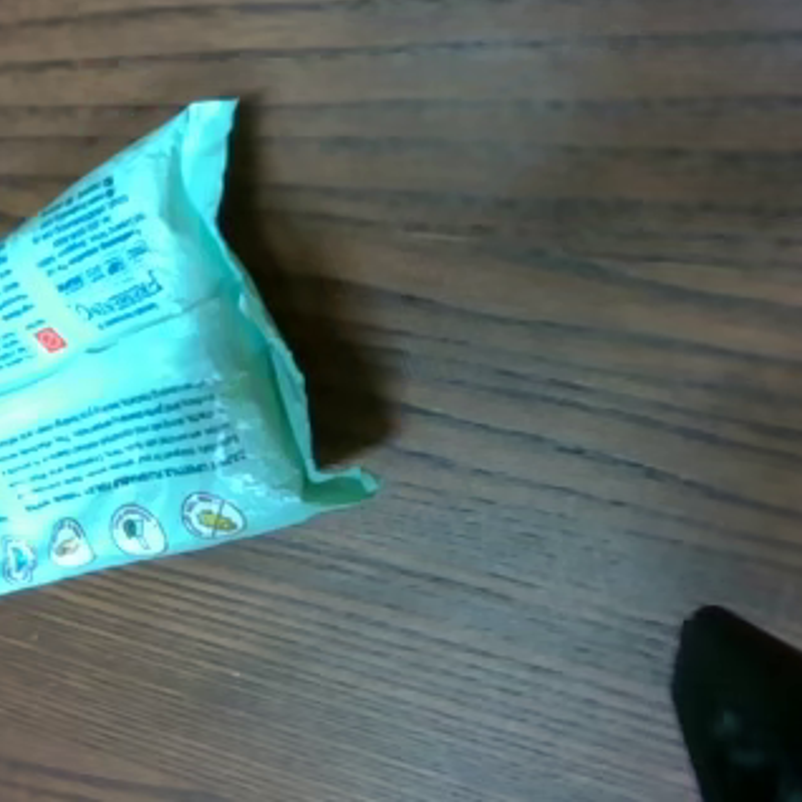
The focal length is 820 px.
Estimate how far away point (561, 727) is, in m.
0.178
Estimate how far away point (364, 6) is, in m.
0.136
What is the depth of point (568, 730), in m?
0.178
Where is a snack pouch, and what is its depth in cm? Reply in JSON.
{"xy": [64, 384], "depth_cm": 15.9}
